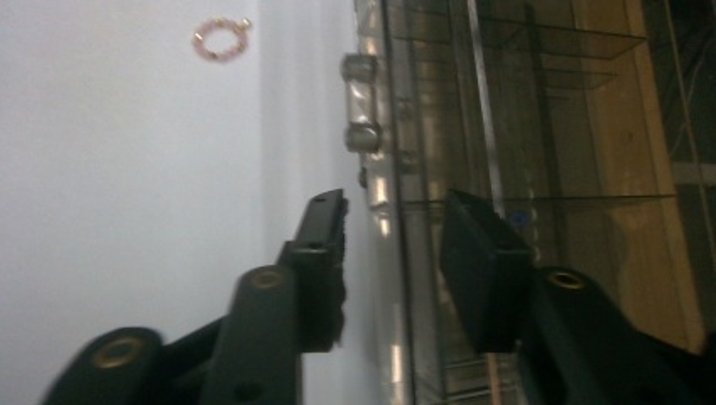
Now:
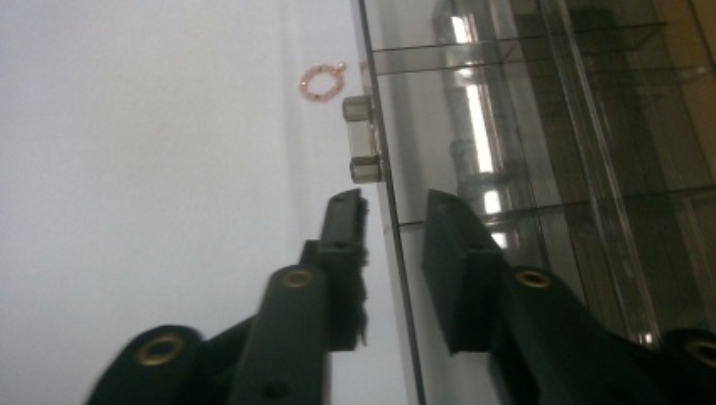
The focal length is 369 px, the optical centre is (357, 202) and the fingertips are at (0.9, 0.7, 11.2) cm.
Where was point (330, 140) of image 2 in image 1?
[225, 108]
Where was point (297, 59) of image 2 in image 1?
[192, 7]
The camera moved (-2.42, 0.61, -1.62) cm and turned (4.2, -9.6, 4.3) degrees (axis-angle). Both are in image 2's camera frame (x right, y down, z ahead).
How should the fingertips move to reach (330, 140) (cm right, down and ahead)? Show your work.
Match in image 1: (225, 108)
Lens distortion: small
With the camera's turn undone = (225, 108) rotated by (-4.2, 9.6, -4.3) degrees = (288, 147)
Parallax in x = 288 − 330 = -42 px
Pixels from centre = 288 − 357 = -69 px
Depth = (focal length × move right − pixels from centre × move ahead) / parallax = (369 × (-2.42) − (-69) × (-1.62)) / (-42) = (-892.98 − 111.78) / (-42) = -1004.76 / (-42) = 23.9 cm
Right of the camera = (x − centre x) × depth / focal length = (330 − 357) × 23.9 / 369 = -1.7 cm
Down from the camera = (y − centre y) × depth / focal length = (140 − 202) × 23.9 / 369 = -4.0 cm
Offset = (right, down, depth) − fingertips = (-1.7, -4.0, 23.9) − (0.9, 0.7, 11.2) = (-2.6, -4.7, 12.7) cm
Between the fingers? no
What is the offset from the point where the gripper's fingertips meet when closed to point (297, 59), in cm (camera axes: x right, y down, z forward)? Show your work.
Match in image 1: (192, 7)
Lens distortion: small
With the camera's turn undone = (192, 7) rotated by (-4.2, 9.6, -4.3) degrees = (254, 60)
Parallax in x = 254 − 297 = -43 px
Pixels from centre = 254 − 357 = -103 px
Depth = (focal length × move right − pixels from centre × move ahead) / parallax = (369 × (-2.42) − (-103) × (-1.62)) / (-43) = (-892.98 − 166.86) / (-43) = -1059.84 / (-43) = 24.6 cm
Right of the camera = (x − centre x) × depth / focal length = (297 − 357) × 24.6 / 369 = -4.0 cm
Down from the camera = (y − centre y) × depth / focal length = (59 − 202) × 24.6 / 369 = -9.5 cm
Offset = (right, down, depth) − fingertips = (-4.0, -9.5, 24.6) − (0.9, 0.7, 11.2) = (-4.9, -10.2, 13.4) cm
Between the fingers? no
